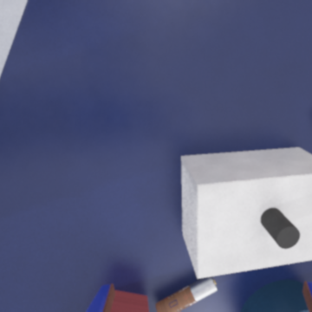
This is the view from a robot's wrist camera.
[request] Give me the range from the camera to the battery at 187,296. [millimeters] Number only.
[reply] 334
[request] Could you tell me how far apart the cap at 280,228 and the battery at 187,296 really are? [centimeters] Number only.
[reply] 15.4
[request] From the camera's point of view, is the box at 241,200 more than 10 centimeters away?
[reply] Yes
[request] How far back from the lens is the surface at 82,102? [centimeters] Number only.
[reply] 27.7
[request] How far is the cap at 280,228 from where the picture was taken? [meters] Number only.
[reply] 0.224
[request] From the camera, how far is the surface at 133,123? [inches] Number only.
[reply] 11.3
